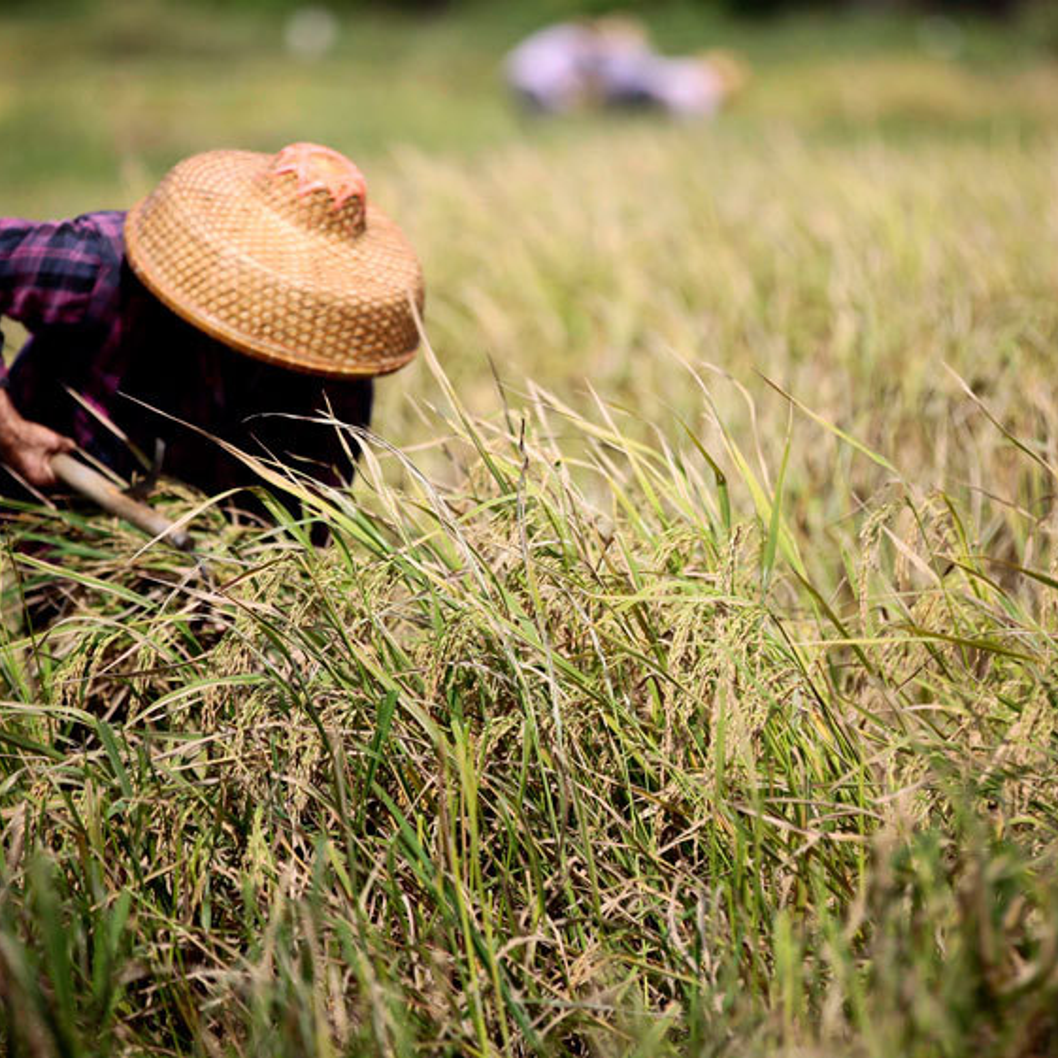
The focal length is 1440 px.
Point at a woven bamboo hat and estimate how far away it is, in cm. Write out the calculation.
Pixel: (280, 261)
Endpoints: (144, 200), (415, 321)
Size in the image = √((415 − 144)² + (321 − 200)²) = 297 px
Actual size ≈ 38.0 cm
Distance = focal length × actual size ÷ size in the image = 1440 × 38.0 ÷ 297 = 184.2 cm
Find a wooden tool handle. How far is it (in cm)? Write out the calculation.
Pixel: (117, 500)
Endpoints: (48, 461), (193, 549)
Size in the image = √((193 − 48)² + (549 − 461)²) = 170 px
Actual size ≈ 22.4 cm
Distance = focal length × actual size ÷ size in the image = 1440 × 22.4 ÷ 170 = 189.7 cm
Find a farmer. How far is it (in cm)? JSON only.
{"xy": [180, 325], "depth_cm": 203.5}
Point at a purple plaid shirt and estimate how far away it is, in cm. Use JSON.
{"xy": [115, 355], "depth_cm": 201.2}
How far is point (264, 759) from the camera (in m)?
1.79
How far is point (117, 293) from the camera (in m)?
1.96
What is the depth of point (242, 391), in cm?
204.6
